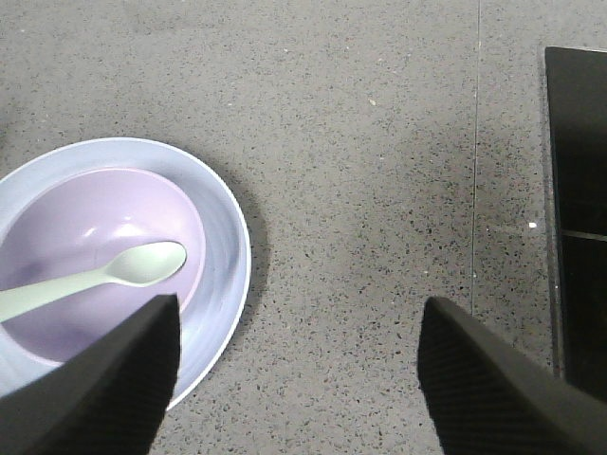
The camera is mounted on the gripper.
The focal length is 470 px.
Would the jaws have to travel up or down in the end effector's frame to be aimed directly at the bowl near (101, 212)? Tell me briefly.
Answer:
Move down.
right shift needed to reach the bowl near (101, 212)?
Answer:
No
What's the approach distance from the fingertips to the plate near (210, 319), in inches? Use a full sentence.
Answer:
Along where the gripper points, the separation between its tips and the plate near (210, 319) is 7.0 in.
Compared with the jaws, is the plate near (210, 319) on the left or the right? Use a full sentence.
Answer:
Aligning the TCP with the plate near (210, 319) requires a shift to the left.
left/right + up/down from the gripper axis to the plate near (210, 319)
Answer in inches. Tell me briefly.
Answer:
You'd move 2.5 in left and 4.6 in down.
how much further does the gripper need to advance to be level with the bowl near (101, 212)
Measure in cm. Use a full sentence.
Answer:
The remaining forward travel before the fingers are even with the bowl near (101, 212) is 22.4 cm.
